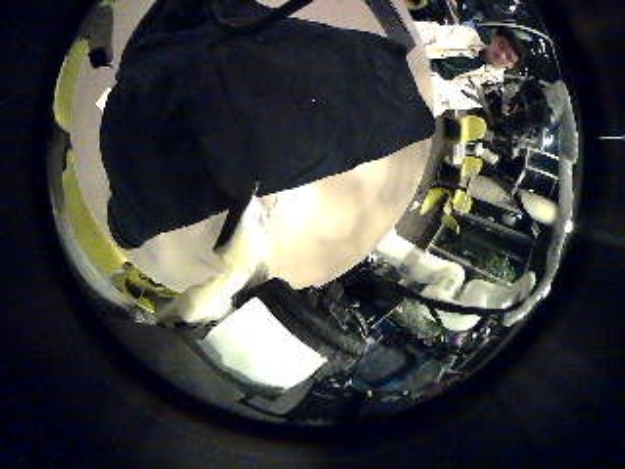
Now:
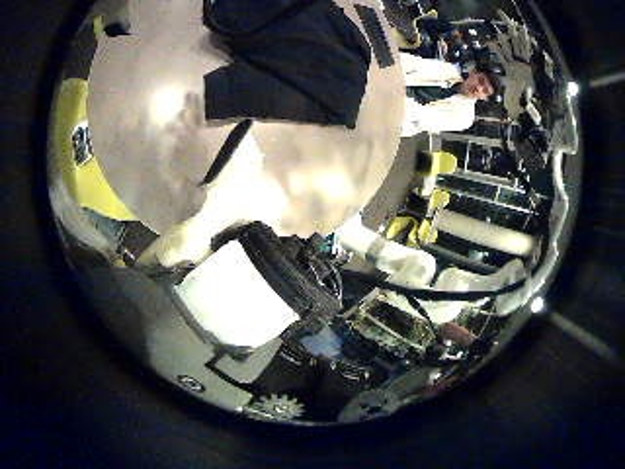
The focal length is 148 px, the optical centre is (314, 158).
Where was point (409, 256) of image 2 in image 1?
[440, 270]
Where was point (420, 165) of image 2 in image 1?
[449, 131]
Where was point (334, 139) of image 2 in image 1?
[360, 176]
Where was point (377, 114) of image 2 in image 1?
hidden
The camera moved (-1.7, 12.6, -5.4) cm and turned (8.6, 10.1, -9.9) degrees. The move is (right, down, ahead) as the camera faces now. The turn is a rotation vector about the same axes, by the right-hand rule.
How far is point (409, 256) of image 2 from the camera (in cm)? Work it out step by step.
Same point in image 1: (440, 270)
Lens distortion: too large to triangulate
Depth ~ 31.3 cm
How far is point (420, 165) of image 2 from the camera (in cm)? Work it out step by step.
Same point in image 1: (449, 131)
Lens distortion: too large to triangulate
Depth ~ 259.6 cm
